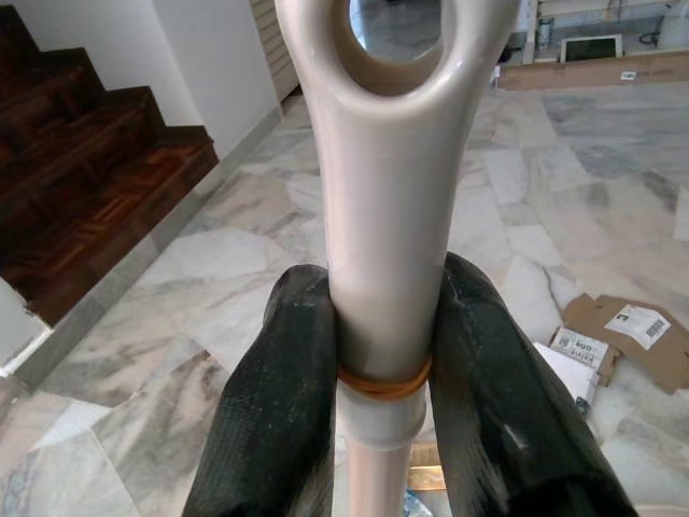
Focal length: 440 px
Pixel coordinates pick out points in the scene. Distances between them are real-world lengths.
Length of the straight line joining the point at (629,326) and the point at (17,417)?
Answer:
Around 145.5 cm.
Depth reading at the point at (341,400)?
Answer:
Around 9.2 cm.
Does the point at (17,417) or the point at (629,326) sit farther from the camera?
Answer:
The point at (17,417).
